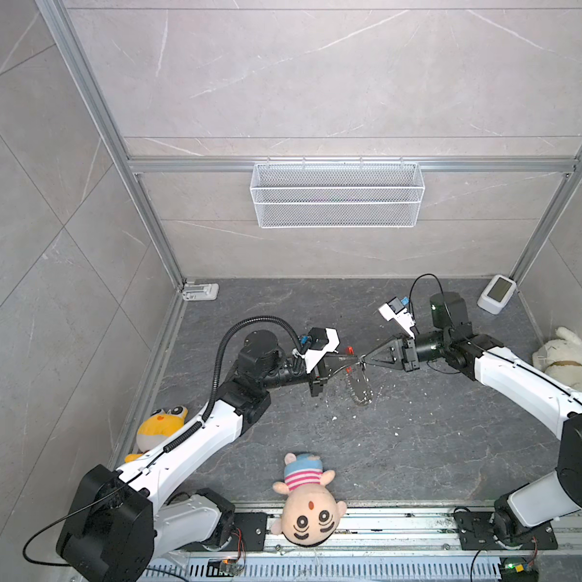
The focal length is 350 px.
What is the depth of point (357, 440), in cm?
88.0
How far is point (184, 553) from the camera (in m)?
0.724
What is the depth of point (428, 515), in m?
0.782
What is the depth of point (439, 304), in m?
0.681
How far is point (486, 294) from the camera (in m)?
1.137
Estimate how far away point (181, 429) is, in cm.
51.4
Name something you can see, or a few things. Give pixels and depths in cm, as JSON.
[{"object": "plush doll striped hat", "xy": [312, 513], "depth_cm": 70.1}, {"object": "white digital clock device", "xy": [501, 289], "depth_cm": 114.9}, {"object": "white wire mesh basket", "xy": [391, 201], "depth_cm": 89.9}]
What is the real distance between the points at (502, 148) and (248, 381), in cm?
86.4
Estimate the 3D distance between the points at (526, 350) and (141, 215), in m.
1.201
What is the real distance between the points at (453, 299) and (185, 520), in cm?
59.4
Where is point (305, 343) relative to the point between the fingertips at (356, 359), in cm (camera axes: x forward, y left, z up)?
-11.5, 9.2, 4.4
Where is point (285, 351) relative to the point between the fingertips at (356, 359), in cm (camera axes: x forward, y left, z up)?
-8.7, 13.0, 2.6
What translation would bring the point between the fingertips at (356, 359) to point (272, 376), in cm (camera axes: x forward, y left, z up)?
-7.2, 15.5, -1.9
